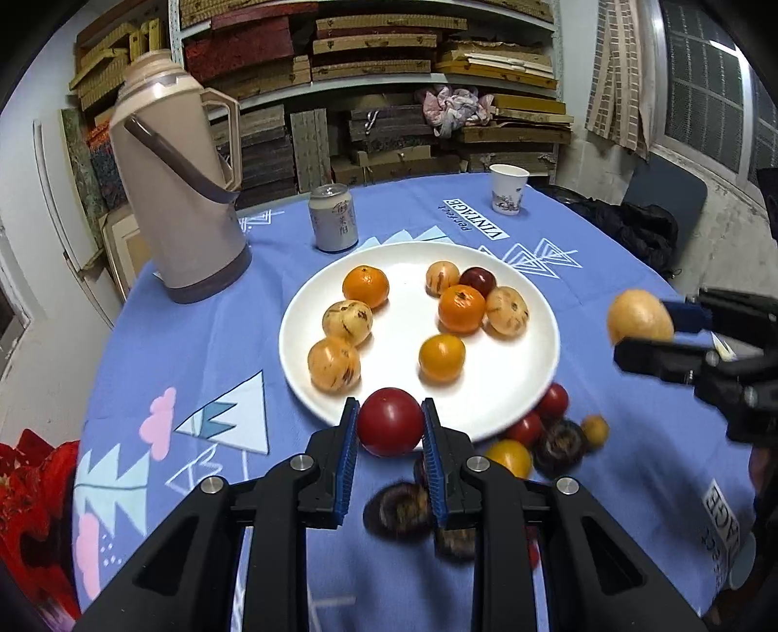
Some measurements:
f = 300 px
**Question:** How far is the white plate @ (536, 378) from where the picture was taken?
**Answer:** About 22.2 centimetres.

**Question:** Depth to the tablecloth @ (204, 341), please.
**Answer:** About 31.4 centimetres.

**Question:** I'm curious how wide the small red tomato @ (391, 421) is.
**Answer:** About 2.4 centimetres.

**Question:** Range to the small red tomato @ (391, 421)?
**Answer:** About 10.4 centimetres.

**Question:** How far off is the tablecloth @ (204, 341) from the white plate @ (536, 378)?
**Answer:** About 35.7 centimetres.

